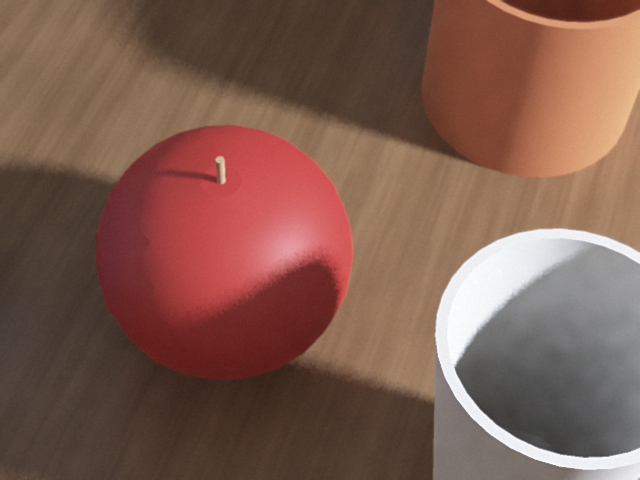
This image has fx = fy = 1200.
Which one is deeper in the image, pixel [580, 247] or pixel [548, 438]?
Pixel [548, 438]

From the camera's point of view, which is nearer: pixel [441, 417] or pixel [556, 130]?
Pixel [441, 417]

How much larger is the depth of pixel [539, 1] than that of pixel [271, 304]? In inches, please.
About 5.4 inches

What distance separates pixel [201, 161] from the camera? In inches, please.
About 14.3 inches

